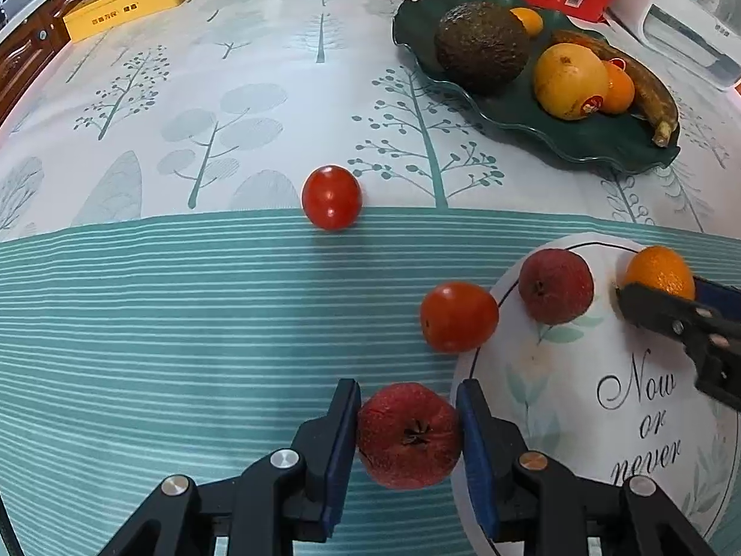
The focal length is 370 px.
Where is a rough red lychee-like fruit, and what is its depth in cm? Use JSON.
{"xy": [555, 286], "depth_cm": 14.0}
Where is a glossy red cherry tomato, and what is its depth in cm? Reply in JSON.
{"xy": [458, 316], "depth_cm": 13.2}
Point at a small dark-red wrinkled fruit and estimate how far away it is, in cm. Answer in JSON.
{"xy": [409, 436], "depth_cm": 9.7}
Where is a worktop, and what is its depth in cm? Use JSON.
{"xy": [164, 324], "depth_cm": 13.8}
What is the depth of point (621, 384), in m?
0.15
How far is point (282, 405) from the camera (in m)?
0.13
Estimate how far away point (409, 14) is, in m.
0.22
